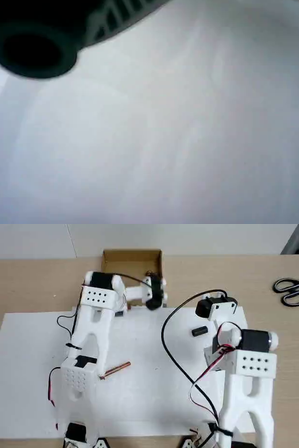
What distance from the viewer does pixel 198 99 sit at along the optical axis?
234mm

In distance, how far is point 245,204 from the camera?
26.9 centimetres

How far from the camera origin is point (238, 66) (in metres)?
0.226

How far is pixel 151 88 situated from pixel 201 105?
0.057 metres

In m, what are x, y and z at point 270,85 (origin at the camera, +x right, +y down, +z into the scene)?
(0.128, -0.028, 0.233)

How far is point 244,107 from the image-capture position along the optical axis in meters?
0.238

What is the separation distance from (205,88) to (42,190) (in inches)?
8.41

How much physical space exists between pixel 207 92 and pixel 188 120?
0.117ft

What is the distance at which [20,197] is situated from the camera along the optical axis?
0.249 m

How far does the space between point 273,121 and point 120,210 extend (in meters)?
0.200

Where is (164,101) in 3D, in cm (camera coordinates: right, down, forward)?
(1.6, -1.2, 23.3)

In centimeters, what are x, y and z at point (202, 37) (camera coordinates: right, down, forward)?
(5.2, -7.4, 21.8)

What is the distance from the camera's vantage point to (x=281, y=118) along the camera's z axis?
0.797ft

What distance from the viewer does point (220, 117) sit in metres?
0.240

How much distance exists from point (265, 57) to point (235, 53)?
3.1 centimetres

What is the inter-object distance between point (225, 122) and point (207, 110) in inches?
0.94

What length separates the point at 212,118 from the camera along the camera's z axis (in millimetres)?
241

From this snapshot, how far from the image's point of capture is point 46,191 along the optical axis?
0.251 metres
